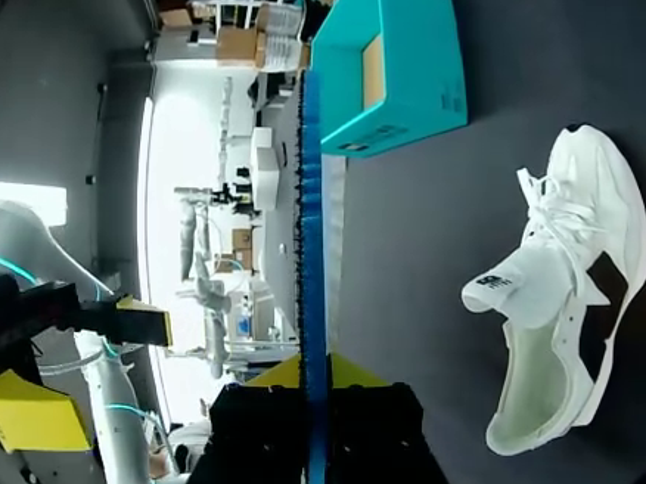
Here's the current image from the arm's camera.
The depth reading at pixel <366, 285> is 72 cm.
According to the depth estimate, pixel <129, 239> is 405 cm from the camera.
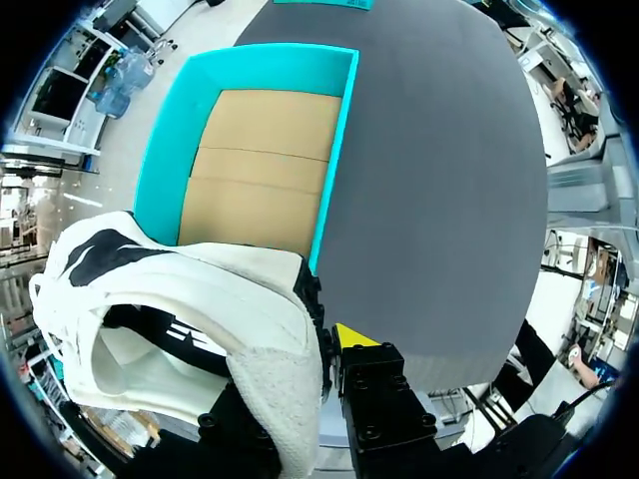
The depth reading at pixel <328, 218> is 36 cm.
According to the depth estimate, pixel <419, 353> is 39 cm from the camera.
